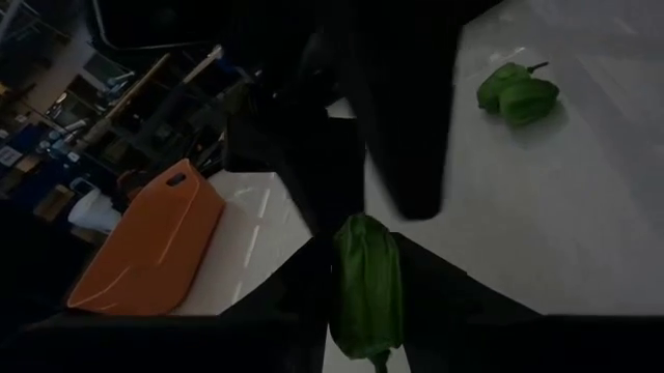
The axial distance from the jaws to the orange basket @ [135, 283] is 20 cm.
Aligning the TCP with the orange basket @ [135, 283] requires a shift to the left.
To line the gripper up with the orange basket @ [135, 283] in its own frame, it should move 22 cm to the left and 16 cm down.
